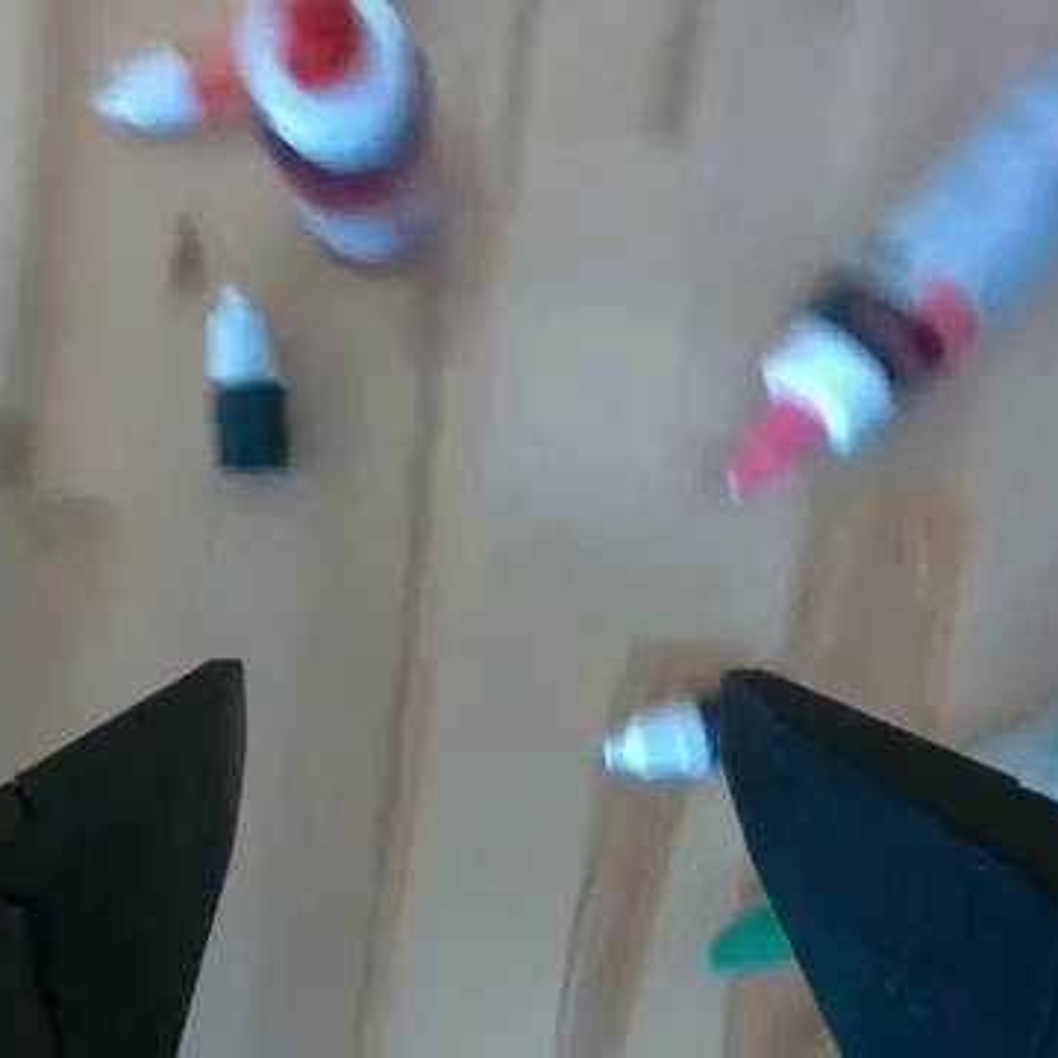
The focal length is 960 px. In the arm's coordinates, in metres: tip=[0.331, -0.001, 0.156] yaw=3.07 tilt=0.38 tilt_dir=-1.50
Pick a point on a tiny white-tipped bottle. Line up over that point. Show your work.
Tiny white-tipped bottle: pixel (656, 747)
Where the gripper would land: (472, 626)
Offset right in the image ~ 0.047 m
Offset up in the image ~ -0.031 m
Image right, in the arm's axes = (cos(yaw), sin(yaw)) = (cos(3.07), sin(3.07)) = (-0.997, 0.072)
Image up, in the arm's axes = (-sin(yaw), cos(yaw)) = (-0.072, -0.997)
Move = offset right * image right + offset up * image up = 0.047 * (-0.997, 0.072) + (-0.031) * (-0.072, -0.997) = (-0.045, 0.034) m
Goal = tip + move = (0.331, -0.001) + (-0.045, 0.034) = (0.286, 0.033) m
Length of the move = sqrt((-0.045)**2 + 0.034**2) = 0.056 m
Already lined up (within 0.02 m)? 0.056 >= 0.02, so no
